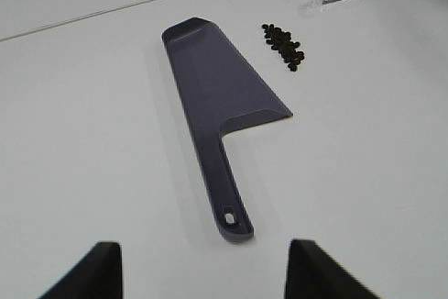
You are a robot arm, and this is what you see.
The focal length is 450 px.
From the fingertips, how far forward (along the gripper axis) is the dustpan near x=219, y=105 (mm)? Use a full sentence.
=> In the pointing direction, the distance still to close between the jaws and the dustpan near x=219, y=105 is 409 mm.
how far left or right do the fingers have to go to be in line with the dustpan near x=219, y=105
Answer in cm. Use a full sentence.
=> I need to move sideways to line up with the dustpan near x=219, y=105, and the move is 2.5 cm right.
